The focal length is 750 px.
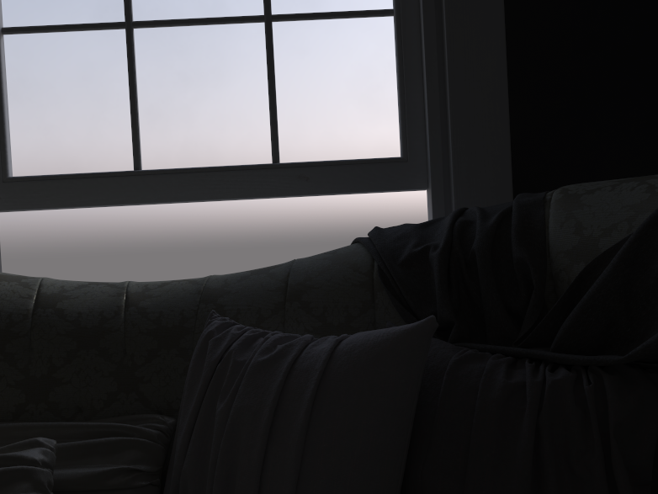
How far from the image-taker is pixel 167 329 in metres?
1.71

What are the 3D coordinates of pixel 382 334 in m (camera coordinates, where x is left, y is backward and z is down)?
(-0.10, -1.35, 0.16)

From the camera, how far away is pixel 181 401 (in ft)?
5.09

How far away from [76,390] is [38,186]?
0.89 metres

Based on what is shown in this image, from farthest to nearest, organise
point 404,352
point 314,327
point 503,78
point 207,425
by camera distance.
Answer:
point 503,78 → point 314,327 → point 207,425 → point 404,352

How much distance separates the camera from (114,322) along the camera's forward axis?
1.72 meters

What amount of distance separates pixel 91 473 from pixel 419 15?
63.6 inches

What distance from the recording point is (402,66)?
2308 millimetres

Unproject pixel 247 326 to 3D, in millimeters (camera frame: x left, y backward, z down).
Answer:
(168, -1547, 166)

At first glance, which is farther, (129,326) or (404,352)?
(129,326)

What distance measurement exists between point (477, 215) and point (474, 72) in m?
0.70

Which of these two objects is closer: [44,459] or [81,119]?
[44,459]

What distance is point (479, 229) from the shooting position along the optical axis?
5.37 ft

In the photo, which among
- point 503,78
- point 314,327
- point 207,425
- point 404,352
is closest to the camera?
point 404,352

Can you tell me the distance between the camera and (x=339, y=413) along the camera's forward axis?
128 centimetres

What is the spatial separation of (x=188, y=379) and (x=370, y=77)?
3.98ft

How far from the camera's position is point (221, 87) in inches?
91.6

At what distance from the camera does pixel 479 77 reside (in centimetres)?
222

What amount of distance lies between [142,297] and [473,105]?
1117 mm

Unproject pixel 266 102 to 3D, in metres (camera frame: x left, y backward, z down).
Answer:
(0.19, -2.33, -0.45)

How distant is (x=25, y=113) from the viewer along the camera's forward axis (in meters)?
2.33

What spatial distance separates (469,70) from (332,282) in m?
0.89
